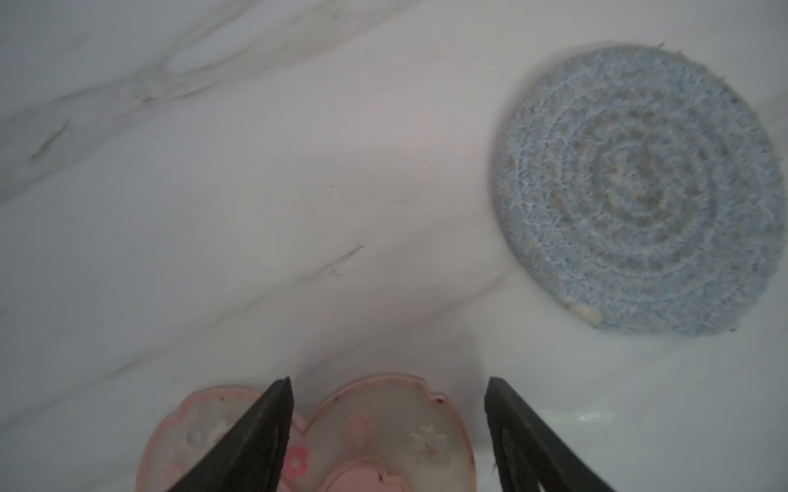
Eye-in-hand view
Operator: How far into the scene is the pink flower at (384, 425), counting from the camera?
Robot: 10.0 centimeters, roughly.
Operator: Would you say the end effector should go up or down, in its camera view, to point directly at the pink flower at (384, 425)?
Robot: Move the hand down.
